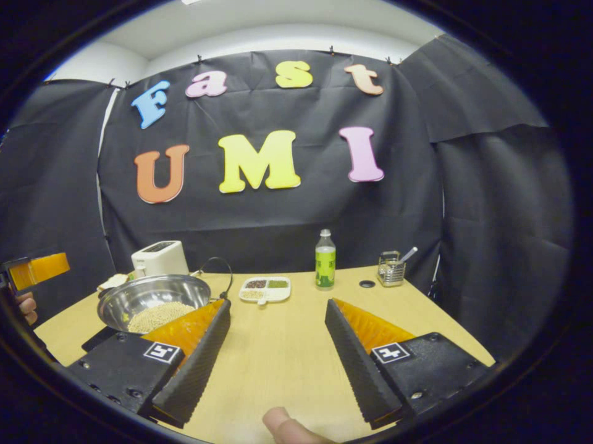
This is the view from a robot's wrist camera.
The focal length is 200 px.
Operator: What's the camera's distance to the pot seen at (154, 302)?
1) 82.1 centimetres
2) 38.6 centimetres
Robot: 2) 38.6 centimetres
Operator: What distance separates pixel (227, 237) from the camera?
1) 53.8 centimetres
2) 84.9 centimetres
Robot: 2) 84.9 centimetres
Operator: Work out how far pixel (303, 96) is from the camera's viewpoint.
1) 81.8 centimetres
2) 42.2 centimetres
Robot: 1) 81.8 centimetres
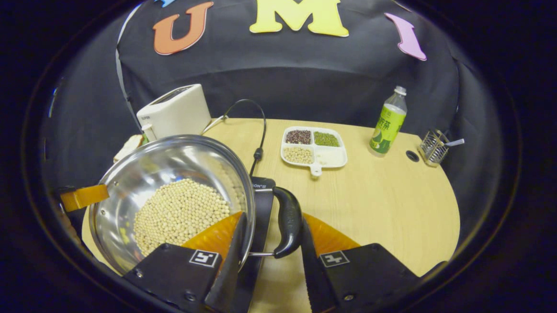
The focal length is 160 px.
Operator: What's the camera's distance to the black induction cooktop seen at (261, 205)?
1) 21.1 centimetres
2) 10.4 centimetres
Robot: 1) 21.1 centimetres
Operator: What distance separates pixel (246, 113) from the camera?
1) 62.1 centimetres
2) 38.5 centimetres
Robot: 1) 62.1 centimetres
Operator: Work out how far the wooden table seen at (383, 205) is from the camera's viewpoint.
1) 24.8 centimetres
2) 6.6 centimetres
3) 12.8 centimetres
Robot: 1) 24.8 centimetres
